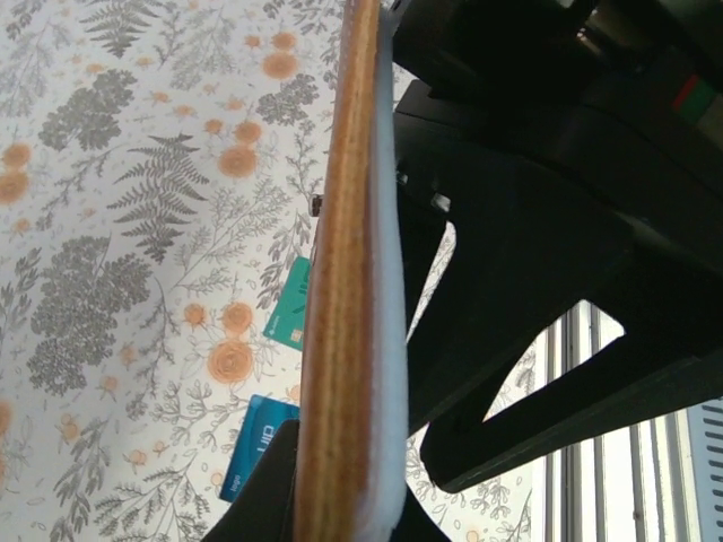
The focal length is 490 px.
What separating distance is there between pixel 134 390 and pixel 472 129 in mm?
399

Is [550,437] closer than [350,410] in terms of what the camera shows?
No

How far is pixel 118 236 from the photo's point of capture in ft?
1.515

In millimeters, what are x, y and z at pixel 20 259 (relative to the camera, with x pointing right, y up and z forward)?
(-329, 11, 443)

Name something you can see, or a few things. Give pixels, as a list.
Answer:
- holder (346,282)

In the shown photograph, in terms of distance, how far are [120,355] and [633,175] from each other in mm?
433

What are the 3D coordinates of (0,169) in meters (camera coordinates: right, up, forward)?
(-0.382, 0.107, 0.482)

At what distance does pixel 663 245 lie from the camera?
84 millimetres

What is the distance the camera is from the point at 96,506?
1.192ft

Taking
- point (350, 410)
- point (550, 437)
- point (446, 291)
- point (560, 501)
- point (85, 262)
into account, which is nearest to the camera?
point (350, 410)

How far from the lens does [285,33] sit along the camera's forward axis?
595 millimetres

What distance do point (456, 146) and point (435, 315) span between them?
0.032 meters

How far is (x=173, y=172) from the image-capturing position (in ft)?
1.634

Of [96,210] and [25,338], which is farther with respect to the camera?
[96,210]

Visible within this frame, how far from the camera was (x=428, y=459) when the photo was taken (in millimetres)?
136

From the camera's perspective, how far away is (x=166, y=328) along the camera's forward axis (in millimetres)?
428

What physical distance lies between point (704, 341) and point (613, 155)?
4.8cm

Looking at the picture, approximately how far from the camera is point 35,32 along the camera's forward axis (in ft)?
1.861
